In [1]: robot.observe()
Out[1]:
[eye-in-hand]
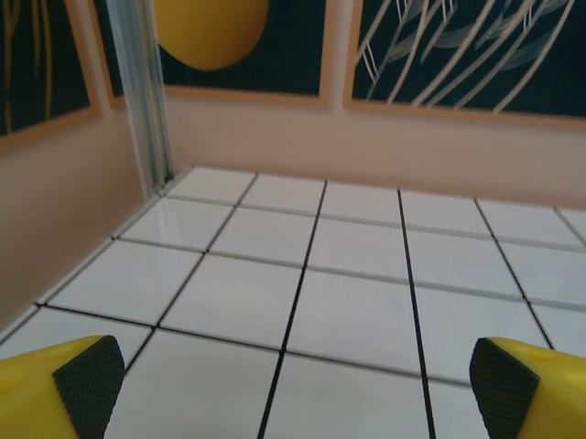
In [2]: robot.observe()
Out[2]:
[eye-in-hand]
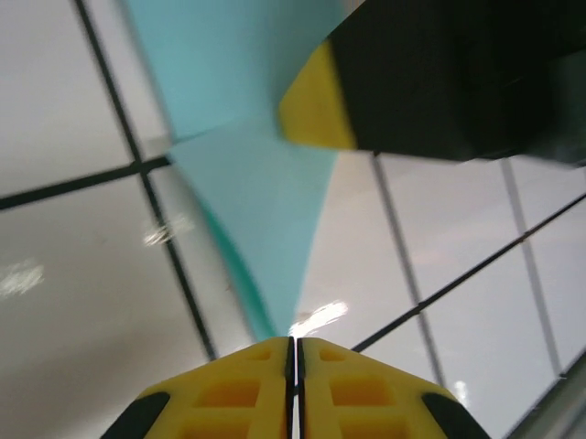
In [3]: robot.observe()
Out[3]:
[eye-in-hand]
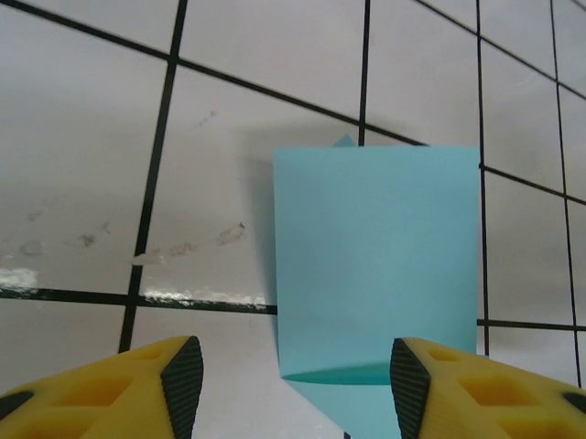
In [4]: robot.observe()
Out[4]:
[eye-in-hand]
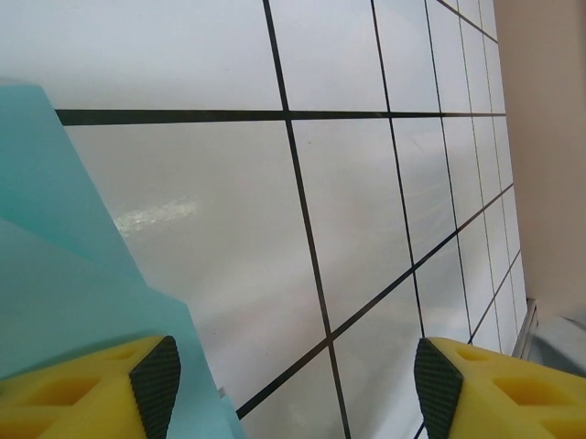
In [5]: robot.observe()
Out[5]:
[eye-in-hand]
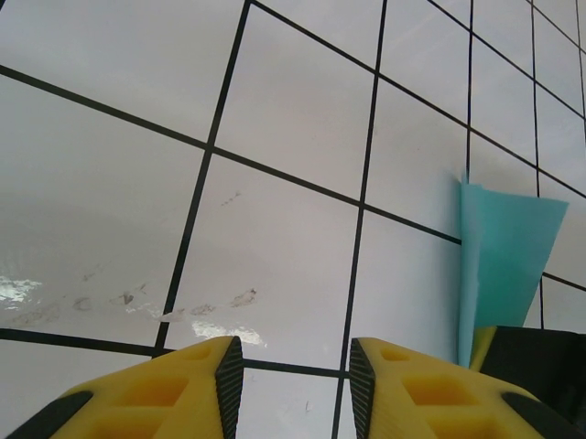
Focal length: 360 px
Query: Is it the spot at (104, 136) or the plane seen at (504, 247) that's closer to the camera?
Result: spot at (104, 136)
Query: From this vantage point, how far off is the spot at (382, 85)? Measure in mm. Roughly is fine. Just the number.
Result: 255
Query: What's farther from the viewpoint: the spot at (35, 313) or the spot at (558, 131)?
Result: spot at (558, 131)
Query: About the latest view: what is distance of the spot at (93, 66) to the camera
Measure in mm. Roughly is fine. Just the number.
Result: 165
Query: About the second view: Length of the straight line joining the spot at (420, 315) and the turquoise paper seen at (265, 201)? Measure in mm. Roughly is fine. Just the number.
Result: 99
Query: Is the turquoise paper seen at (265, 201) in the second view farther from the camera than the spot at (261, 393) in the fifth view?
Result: nope
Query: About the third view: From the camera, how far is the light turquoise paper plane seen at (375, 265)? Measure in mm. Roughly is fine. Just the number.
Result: 158
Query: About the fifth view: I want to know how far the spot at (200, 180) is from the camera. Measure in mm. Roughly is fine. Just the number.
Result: 180
